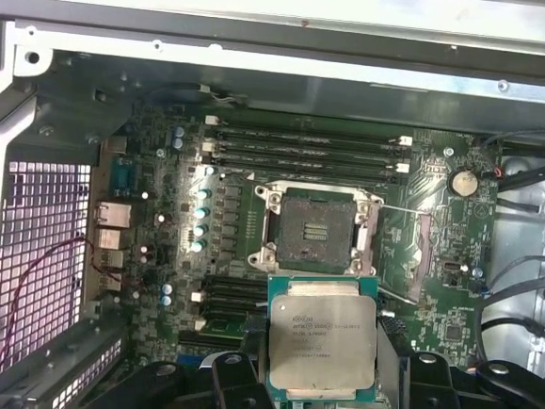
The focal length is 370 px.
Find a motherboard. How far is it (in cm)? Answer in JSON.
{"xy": [237, 196], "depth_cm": 29.9}
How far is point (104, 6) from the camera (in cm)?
14.5
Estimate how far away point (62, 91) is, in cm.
17.7
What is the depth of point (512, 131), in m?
0.271
